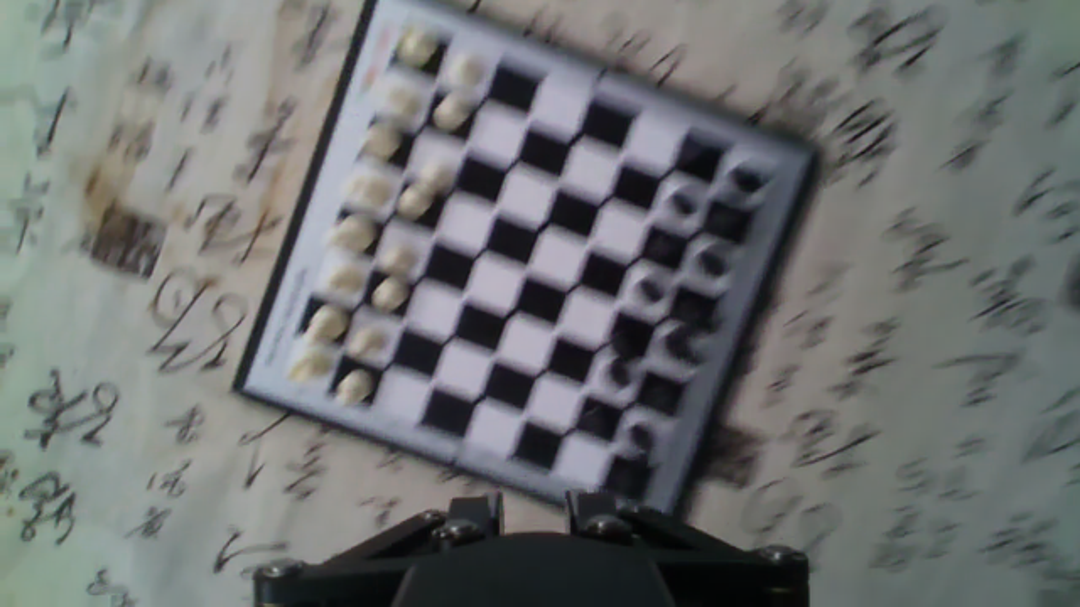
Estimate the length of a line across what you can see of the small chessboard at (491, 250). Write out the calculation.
Real span ≈ 21.6 cm
Edges: (304, 186), (741, 337)
Span in the image = √((741 − 304)² + (337 − 186)²) = 462 px
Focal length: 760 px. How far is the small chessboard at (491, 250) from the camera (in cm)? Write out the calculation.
Depth = focal length × real span ÷ span in the image = 760 × 21.6 ÷ 462 = 35.5 cm
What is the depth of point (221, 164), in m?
0.363
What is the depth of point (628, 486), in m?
0.365
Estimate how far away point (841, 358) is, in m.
0.378
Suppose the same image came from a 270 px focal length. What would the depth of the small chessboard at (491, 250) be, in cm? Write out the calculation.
Depth = focal length × real span ÷ span in the image = 270 × 21.6 ÷ 462 = 12.6 cm
